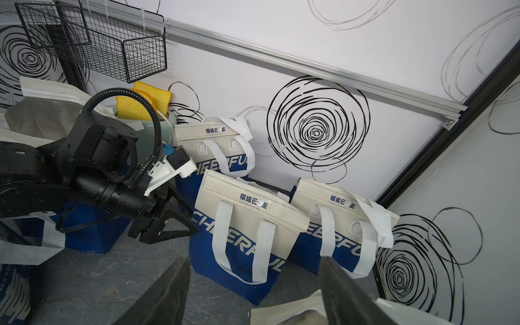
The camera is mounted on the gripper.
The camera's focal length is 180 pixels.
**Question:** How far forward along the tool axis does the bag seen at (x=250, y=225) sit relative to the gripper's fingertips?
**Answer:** About 16.4 centimetres, forward only.

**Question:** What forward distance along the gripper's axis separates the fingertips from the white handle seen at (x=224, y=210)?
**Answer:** About 17.0 centimetres.

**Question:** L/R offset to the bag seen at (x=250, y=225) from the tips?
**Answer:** 1.0 centimetres to the left.

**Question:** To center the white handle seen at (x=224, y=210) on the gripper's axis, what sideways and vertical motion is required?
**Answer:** Move 5.1 centimetres to the left and 11.2 centimetres down.

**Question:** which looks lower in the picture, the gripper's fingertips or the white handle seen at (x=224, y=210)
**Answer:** In the picture, the gripper's fingertips appear lower than the white handle seen at (x=224, y=210).

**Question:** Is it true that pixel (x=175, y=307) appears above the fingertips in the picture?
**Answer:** No.

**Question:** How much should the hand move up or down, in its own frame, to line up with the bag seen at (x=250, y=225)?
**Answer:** In the gripper frame, the vertical correction needed to align with the bag seen at (x=250, y=225) is 13.5 centimetres down.

